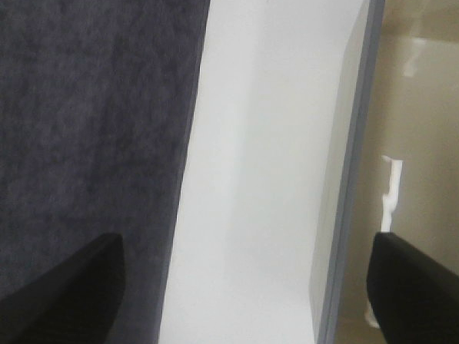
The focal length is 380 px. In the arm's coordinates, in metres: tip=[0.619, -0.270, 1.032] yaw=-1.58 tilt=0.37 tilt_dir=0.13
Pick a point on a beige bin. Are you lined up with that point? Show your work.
Beige bin: pixel (431, 143)
Going straight down, the gripper lands at: (253, 190)
Gap right in the image ≈ 0.189 m
Gap up in the image ≈ 0.052 m
Image right, in the arm's axes = (cos(yaw), sin(yaw)) = (cos(-1.58), sin(-1.58)) = (-0.009, -1.000)
Image up, in the arm's axes = (-sin(yaw), cos(yaw)) = (1.000, -0.009)
Move = gap right × image right + gap up × image up = 0.189 × (-0.009, -1.000) + 0.052 × (1.000, -0.009) = (0.050, -0.189) m
Goal = tip + move = (0.619, -0.270) + (0.050, -0.189) = (0.669, -0.459) m
Distance to move = √(0.050² + (-0.189)²) = 0.196 m
Lined up (within 0.02 m)? 0.196 ≥ 0.02, so no
